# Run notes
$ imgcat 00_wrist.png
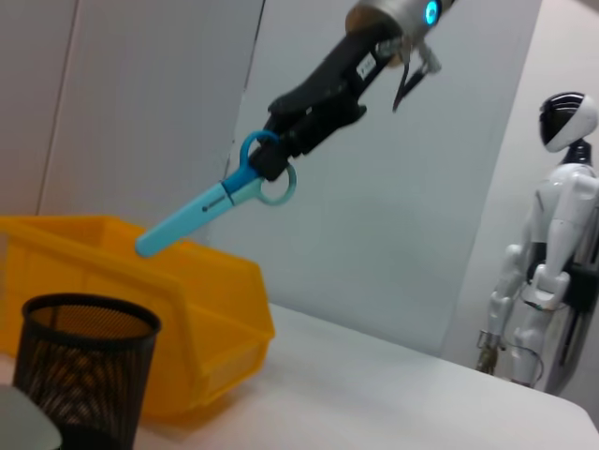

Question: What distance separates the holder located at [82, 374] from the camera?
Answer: 12.8 inches

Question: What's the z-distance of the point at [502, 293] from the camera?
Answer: 92.2 inches

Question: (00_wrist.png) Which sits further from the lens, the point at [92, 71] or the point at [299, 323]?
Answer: the point at [299, 323]

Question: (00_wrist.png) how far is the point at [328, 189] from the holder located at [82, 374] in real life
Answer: 23.4 inches

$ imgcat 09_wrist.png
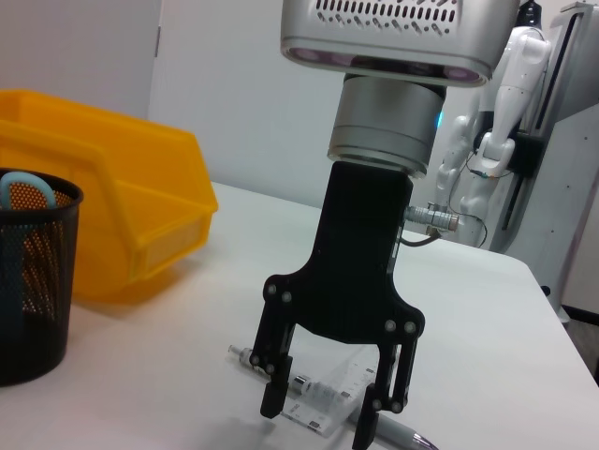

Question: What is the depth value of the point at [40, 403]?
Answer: 12.5 inches

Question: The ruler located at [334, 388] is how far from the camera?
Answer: 14.8 inches

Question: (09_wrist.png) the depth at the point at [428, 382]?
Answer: 16.7 inches

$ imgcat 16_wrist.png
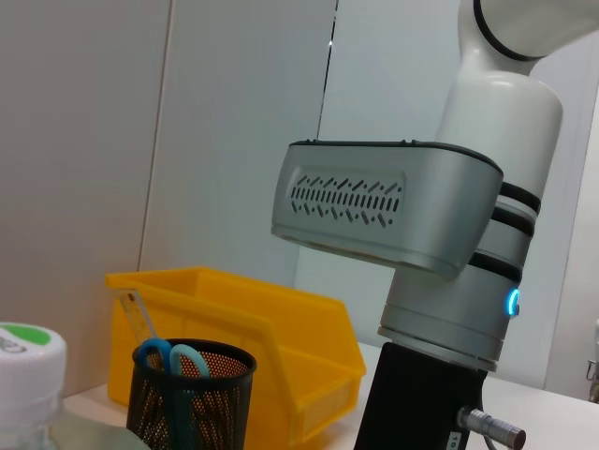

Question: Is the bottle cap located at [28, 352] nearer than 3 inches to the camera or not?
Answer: no

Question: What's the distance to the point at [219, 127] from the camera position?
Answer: 27.4 inches

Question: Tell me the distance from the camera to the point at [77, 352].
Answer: 21.6 inches

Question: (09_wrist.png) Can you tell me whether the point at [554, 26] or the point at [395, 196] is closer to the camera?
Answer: the point at [395, 196]

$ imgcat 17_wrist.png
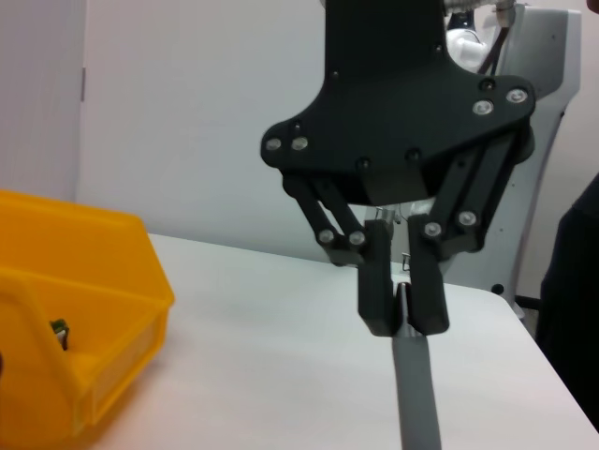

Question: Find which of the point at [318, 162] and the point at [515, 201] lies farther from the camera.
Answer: the point at [515, 201]

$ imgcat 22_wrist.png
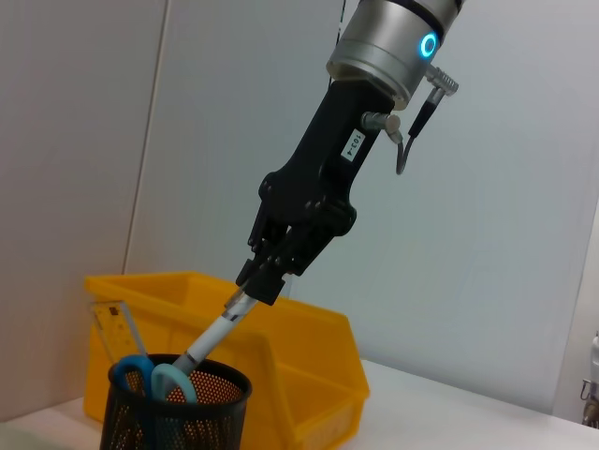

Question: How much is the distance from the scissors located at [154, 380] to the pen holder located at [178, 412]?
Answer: 0.9 inches

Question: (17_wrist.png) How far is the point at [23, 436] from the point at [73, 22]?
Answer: 21.1 inches

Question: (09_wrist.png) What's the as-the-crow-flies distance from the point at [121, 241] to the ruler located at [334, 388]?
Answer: 7.1 inches

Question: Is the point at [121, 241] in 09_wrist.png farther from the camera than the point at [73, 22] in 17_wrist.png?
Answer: no

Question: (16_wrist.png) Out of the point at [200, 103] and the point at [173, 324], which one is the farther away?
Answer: the point at [200, 103]

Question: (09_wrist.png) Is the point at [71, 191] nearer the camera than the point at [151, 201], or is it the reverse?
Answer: the point at [71, 191]

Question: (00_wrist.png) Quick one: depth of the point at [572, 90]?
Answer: 96.9 inches

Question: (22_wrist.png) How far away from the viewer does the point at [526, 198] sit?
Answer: 30.7 inches

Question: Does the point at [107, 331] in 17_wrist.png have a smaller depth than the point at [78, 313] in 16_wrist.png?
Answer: yes

